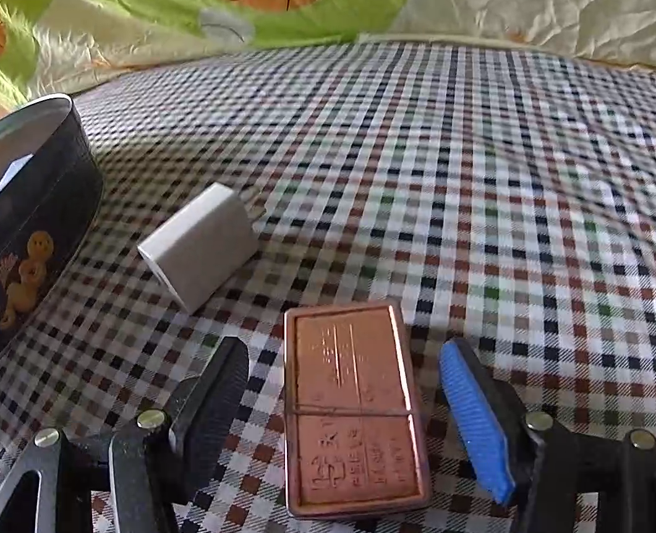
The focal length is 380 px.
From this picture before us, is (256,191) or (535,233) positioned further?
(256,191)

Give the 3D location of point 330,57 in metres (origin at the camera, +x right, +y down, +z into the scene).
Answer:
(0.001, -0.212, 0.345)

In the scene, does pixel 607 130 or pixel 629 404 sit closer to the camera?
pixel 629 404

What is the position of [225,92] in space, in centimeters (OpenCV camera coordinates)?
(-9.9, -16.4, 32.6)

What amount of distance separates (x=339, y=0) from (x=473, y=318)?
0.340m

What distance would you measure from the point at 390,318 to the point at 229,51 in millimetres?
410

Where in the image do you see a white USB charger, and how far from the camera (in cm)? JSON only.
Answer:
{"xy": [203, 247], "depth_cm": 15.2}

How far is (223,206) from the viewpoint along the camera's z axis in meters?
0.156

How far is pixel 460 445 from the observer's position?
0.114 meters

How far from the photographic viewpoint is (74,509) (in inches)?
2.10

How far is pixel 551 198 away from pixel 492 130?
0.076m

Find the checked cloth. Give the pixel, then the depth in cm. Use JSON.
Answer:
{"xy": [555, 222], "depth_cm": 16.9}

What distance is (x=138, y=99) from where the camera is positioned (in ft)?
1.199

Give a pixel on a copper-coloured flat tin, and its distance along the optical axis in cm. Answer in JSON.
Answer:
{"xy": [354, 407], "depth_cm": 11.2}

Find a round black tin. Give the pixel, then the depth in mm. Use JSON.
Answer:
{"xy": [29, 216], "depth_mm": 163}

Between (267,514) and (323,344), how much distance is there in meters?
0.063

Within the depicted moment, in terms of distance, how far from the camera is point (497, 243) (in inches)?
6.60

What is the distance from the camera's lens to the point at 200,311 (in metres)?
0.166

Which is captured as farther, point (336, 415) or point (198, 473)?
point (336, 415)

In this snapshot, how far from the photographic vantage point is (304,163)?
229mm

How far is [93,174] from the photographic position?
0.756 ft
